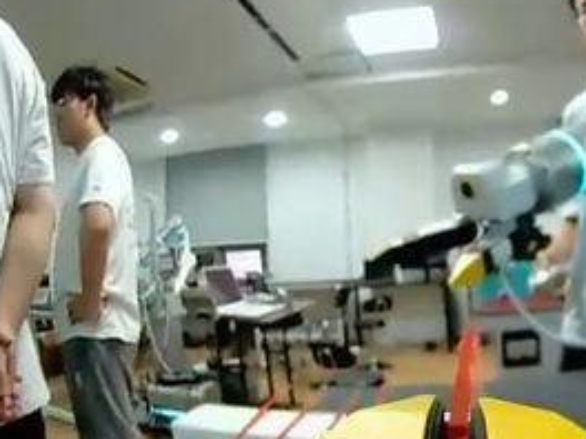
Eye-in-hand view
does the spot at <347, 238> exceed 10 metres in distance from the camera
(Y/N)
N
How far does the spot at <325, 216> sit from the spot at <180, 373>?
Looks like 3.08 metres.
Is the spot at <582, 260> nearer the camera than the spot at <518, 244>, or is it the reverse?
the spot at <518, 244>
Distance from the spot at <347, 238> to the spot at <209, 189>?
They're about 1.99 metres apart.
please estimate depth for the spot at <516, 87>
Somewhere near 3.88 metres.
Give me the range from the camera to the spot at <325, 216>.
5.51 metres.
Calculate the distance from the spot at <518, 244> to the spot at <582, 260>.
Best guess: 0.48 metres.
